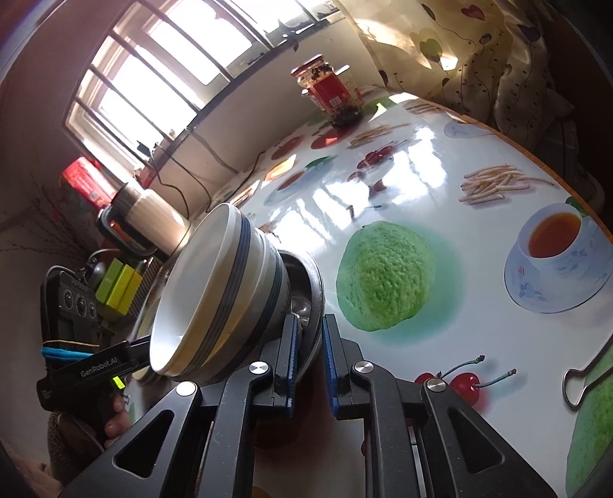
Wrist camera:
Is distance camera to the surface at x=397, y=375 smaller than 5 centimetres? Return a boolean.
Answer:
false
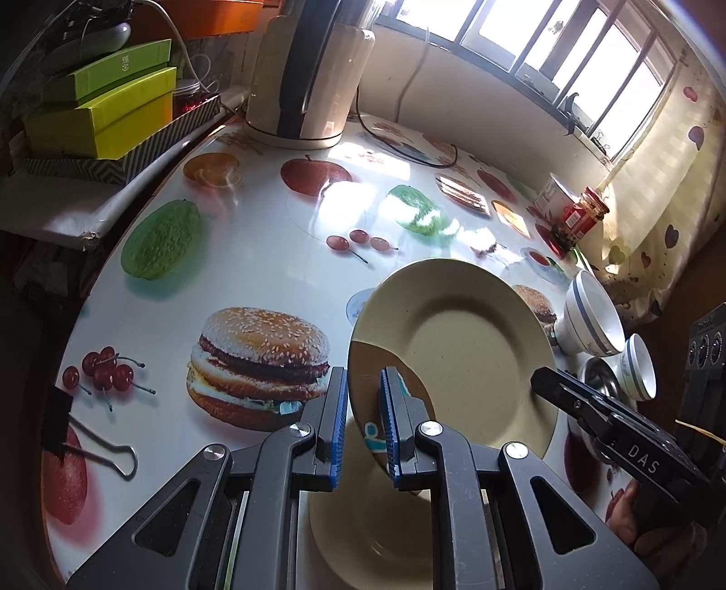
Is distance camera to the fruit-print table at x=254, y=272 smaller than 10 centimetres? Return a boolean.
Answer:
false
